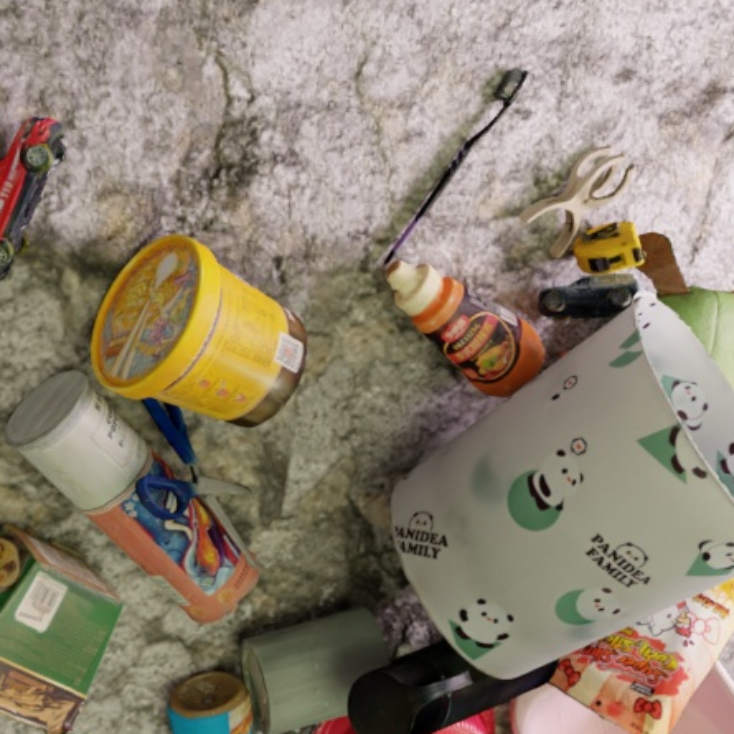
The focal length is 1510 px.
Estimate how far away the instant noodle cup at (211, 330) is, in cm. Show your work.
Opposite edges: (112, 282), (278, 411)
True size across the view ≈ 15.0 cm
Apparent size = √((278 - 112)² + (411 - 282)²) = 210 px
Distance from the camera = focal length · true size / apparent size = 1510 · 15.0 / 210 = 107.9 cm
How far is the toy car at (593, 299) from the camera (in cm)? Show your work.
Opposite edges: (537, 302), (636, 293)
True size across the view ≈ 8.2 cm
Apparent size = √((636 - 537)² + (302 - 293)²) = 99 px
Distance from the camera = focal length · true size / apparent size = 1510 · 8.2 / 99 = 125.1 cm
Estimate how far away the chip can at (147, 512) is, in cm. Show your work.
Opposite edges: (30, 391), (245, 595)
True size across the view ≈ 21.8 cm
Apparent size = √((245 - 30)² + (595 - 391)²) = 296 px
Distance from the camera = focal length · true size / apparent size = 1510 · 21.8 / 296 = 111.2 cm
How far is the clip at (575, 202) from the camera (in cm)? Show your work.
Opposite edges: (551, 246), (632, 169)
True size across the view ≈ 9.1 cm
Apparent size = √((632 - 551)² + (246 - 169)²) = 112 px
Distance from the camera = focal length · true size / apparent size = 1510 · 9.1 / 112 = 122.7 cm
